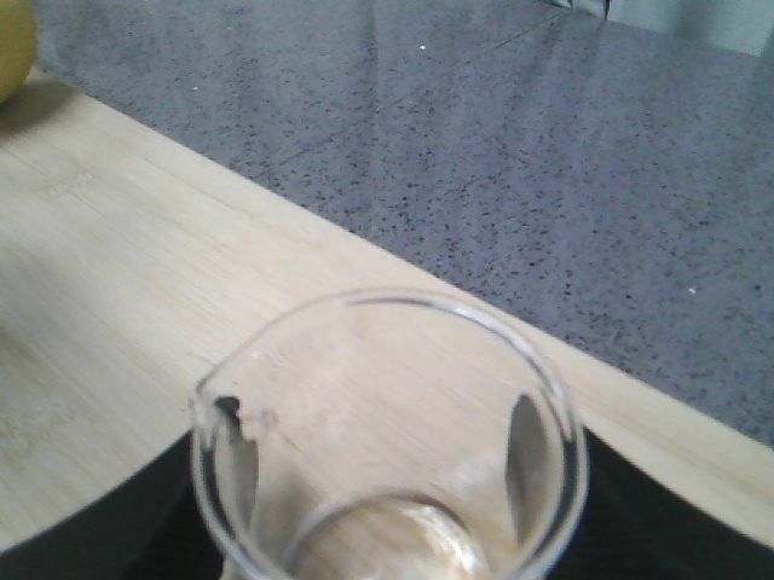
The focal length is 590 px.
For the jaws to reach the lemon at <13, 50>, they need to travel 6 inches to the left, 3 inches up and 7 inches forward.
